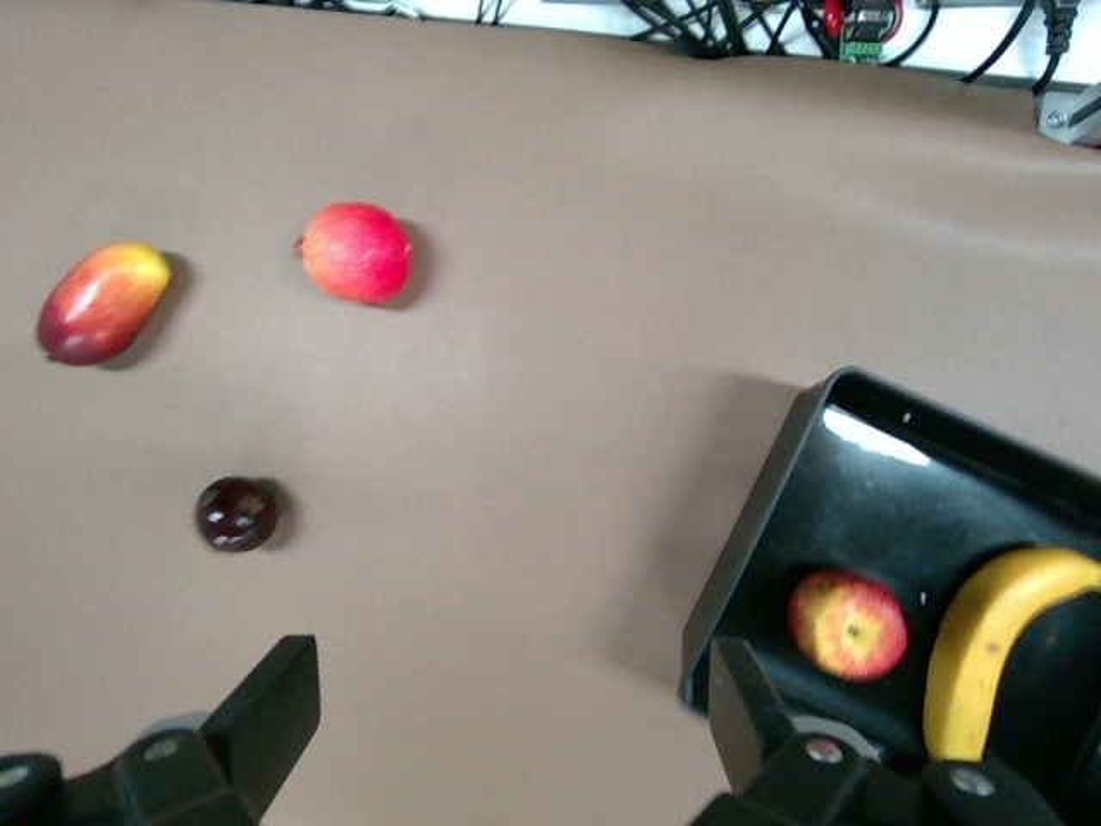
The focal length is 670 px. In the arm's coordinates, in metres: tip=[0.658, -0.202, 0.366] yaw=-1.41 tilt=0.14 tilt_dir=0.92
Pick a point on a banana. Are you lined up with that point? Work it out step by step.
Banana: pixel (1022, 584)
Going straight down, the gripper lands at: (589, 503)
Gap right in the picture: about 0.300 m
Gap up in the picture: about -0.054 m
Picture right, in the arm's axes = (cos(yaw), sin(yaw)) = (cos(-1.41), sin(-1.41)) = (0.160, -0.987)
Picture up, in the arm's axes = (-sin(yaw), cos(yaw)) = (0.987, 0.160)
Move = gap right * picture right + gap up * picture up = 0.300 * (0.160, -0.987) + (-0.054) * (0.987, 0.160) = (-0.005, -0.305) m
Target = tip + move = (0.658, -0.202) + (-0.005, -0.305) = (0.653, -0.507) m
Distance to move = sqrt((-0.005)^2 + (-0.305)^2) = 0.305 m
Lined up (within 0.02 m)? 0.305 >= 0.02, so no
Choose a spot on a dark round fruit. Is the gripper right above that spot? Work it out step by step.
Dark round fruit: pixel (234, 508)
Going straight down, the gripper lands at: (589, 503)
Gap right in the picture: about -0.271 m
Gap up in the picture: about 0.003 m
Picture right, in the arm's axes = (cos(yaw), sin(yaw)) = (cos(-1.41), sin(-1.41)) = (0.160, -0.987)
Picture up, in the arm's axes = (-sin(yaw), cos(yaw)) = (0.987, 0.160)
Move = gap right * picture right + gap up * picture up = -0.271 * (0.160, -0.987) + 0.003 * (0.987, 0.160) = (-0.040, 0.268) m
Target = tip + move = (0.658, -0.202) + (-0.040, 0.268) = (0.618, 0.066) m
Distance to move = sqrt((-0.040)^2 + 0.268^2) = 0.271 m
Lined up (within 0.02 m)? 0.271 >= 0.02, so no
